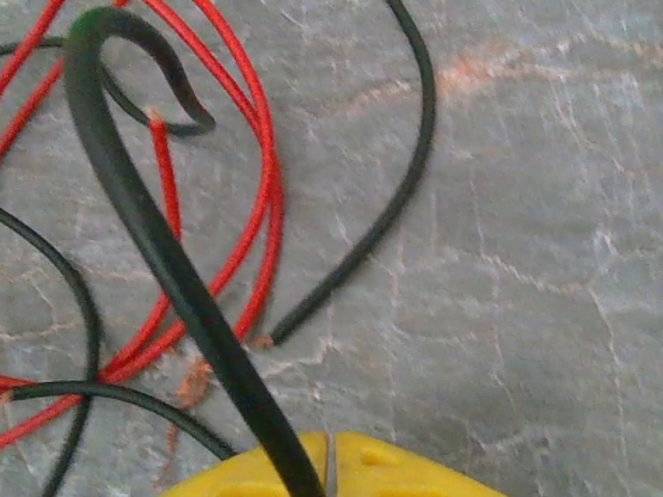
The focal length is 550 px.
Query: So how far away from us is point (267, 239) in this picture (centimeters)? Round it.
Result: 13 centimeters
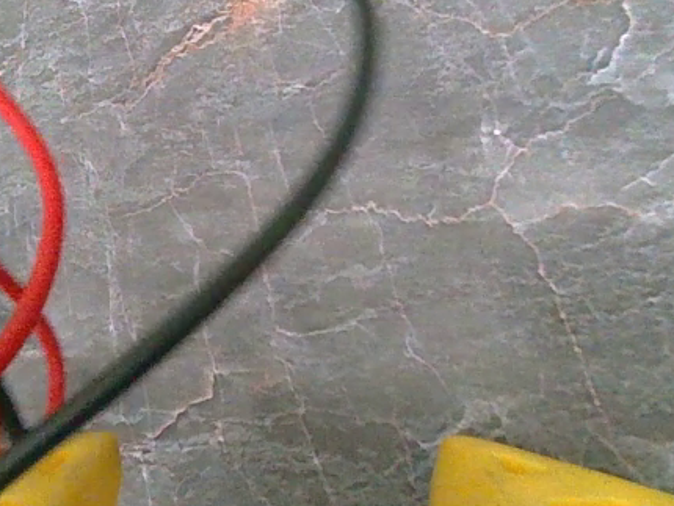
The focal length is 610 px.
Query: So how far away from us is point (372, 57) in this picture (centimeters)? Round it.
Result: 10 centimeters
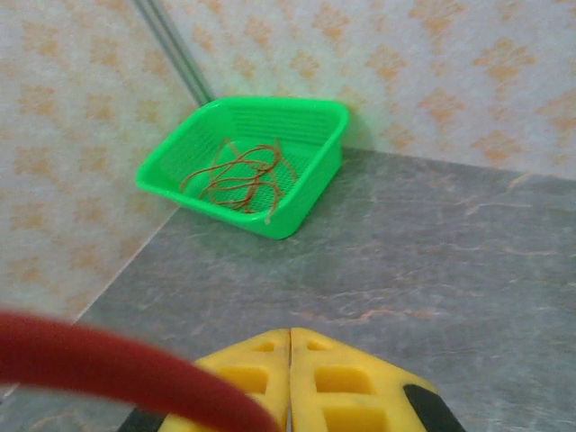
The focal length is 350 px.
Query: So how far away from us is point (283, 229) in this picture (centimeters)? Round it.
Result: 52 centimeters
